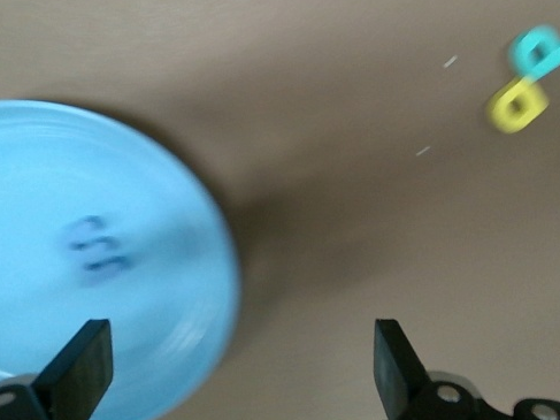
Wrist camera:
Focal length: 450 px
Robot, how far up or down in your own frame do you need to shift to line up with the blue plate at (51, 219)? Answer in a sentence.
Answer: To bring the jaws onto the blue plate vertically in the wrist view, the gripper should travel 2.4 centimeters up.
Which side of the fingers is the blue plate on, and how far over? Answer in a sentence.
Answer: Taken left-right from the claw, the blue plate is located 10.8 centimeters to the left.
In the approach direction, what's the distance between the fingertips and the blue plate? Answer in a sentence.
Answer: Along the gripper's pointing direction, the blue plate lies ahead of the fingertips by 7.5 centimeters.
